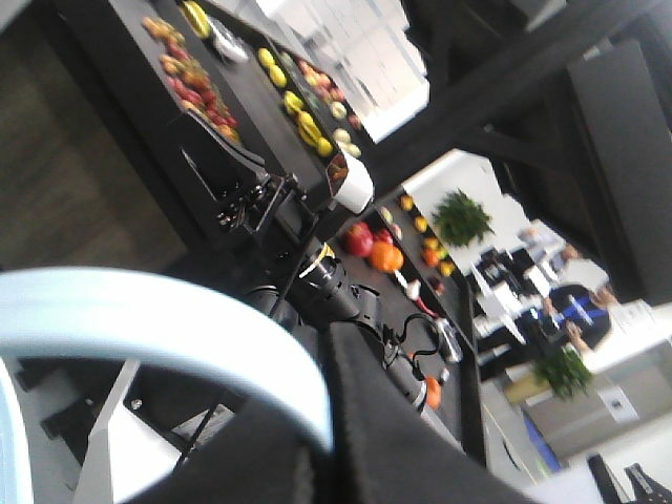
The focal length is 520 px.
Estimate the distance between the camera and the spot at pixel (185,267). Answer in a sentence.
The spot at pixel (185,267) sits about 43.2in away.
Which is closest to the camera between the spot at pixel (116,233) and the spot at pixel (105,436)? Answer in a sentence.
It looks like the spot at pixel (105,436) is nearer.
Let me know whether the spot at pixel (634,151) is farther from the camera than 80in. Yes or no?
no
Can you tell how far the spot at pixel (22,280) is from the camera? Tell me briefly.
Close to 2.7in.
